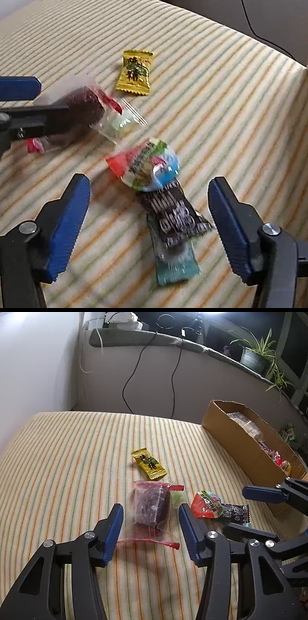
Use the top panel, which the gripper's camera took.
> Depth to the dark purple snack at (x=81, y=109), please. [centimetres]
16.5 cm
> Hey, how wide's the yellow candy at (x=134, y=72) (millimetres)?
26 mm
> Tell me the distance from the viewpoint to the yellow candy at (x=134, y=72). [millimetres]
209 mm
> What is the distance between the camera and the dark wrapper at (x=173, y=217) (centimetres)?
12.8 cm
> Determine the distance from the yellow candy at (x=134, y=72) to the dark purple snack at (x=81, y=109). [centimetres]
6.5 cm
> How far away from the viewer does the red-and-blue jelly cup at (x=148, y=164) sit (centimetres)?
14.5 cm
